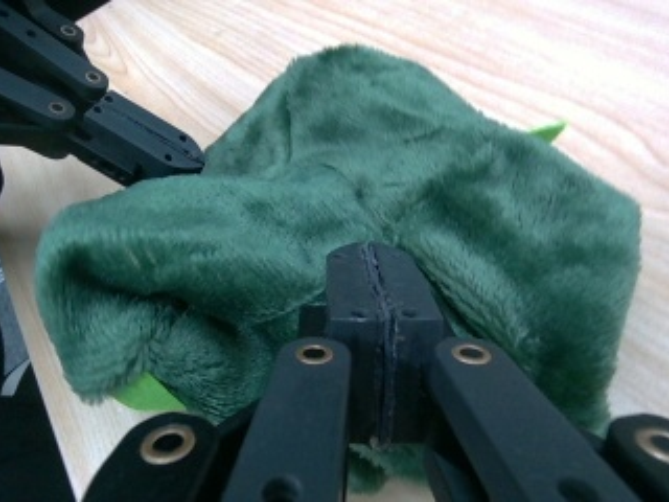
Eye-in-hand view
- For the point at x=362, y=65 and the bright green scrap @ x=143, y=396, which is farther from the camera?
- the point at x=362, y=65
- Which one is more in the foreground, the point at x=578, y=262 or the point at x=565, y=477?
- the point at x=565, y=477
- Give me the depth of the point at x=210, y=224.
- 110 millimeters
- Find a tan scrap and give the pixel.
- I can't tell, because I don't see any tan scrap.
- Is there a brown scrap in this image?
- no
